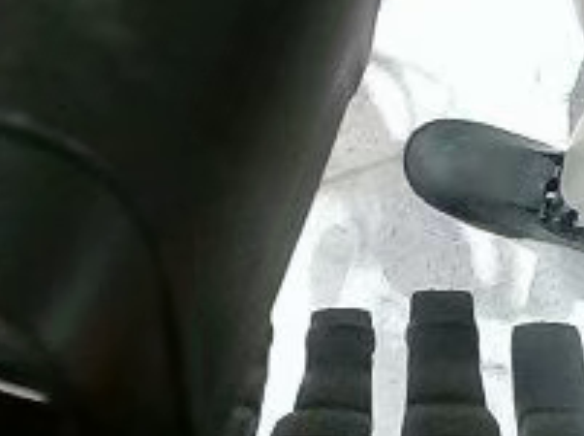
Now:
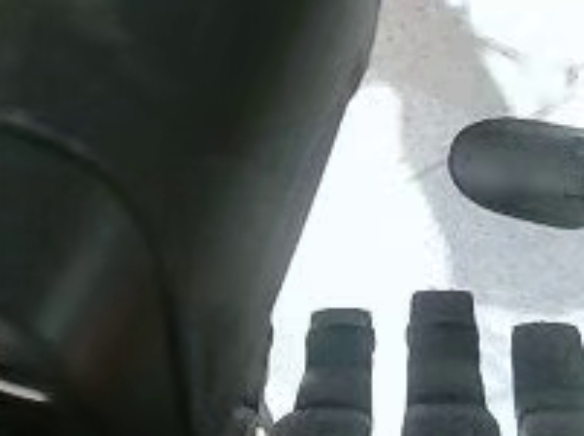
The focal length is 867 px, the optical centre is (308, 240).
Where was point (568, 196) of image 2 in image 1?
[515, 206]
